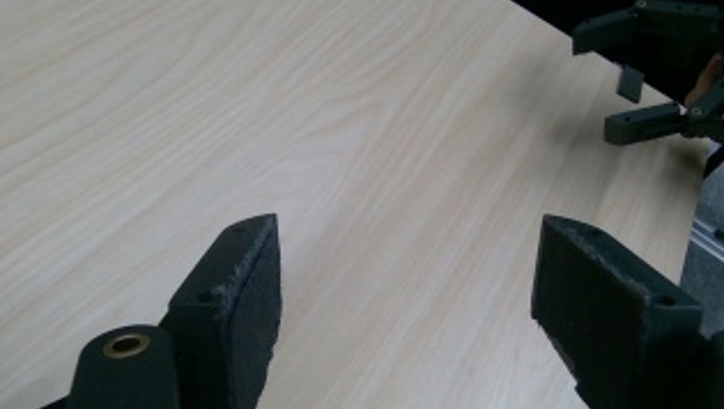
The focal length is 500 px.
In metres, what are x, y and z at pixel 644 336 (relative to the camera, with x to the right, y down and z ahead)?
(0.039, 0.018, 0.068)

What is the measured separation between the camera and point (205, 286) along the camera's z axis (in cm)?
7.4

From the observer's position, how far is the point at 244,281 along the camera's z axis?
3.09 inches

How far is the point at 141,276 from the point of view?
0.804 feet

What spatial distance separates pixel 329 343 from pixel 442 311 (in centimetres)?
6.7

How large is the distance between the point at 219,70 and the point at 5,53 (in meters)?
0.121

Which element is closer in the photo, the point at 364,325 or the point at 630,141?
the point at 364,325

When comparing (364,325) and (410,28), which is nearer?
(364,325)

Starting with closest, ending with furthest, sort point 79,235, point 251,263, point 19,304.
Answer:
point 251,263
point 19,304
point 79,235

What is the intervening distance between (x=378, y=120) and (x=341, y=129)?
2.9 centimetres

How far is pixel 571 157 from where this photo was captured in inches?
14.62

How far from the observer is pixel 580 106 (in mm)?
407

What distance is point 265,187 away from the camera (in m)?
0.292

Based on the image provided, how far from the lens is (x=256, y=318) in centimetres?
8.2

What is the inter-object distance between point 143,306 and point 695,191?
0.394 metres

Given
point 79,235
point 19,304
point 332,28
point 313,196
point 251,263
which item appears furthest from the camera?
point 332,28

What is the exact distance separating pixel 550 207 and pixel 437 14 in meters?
0.198

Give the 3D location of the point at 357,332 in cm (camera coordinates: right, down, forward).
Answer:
(-0.2, 6.6, 25.7)

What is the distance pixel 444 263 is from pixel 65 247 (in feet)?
0.657

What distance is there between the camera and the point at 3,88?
282mm

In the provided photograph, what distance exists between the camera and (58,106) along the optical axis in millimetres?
285

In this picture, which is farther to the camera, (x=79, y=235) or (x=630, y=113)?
(x=630, y=113)

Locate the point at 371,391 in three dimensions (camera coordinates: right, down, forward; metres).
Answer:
(0.005, 0.092, 0.242)
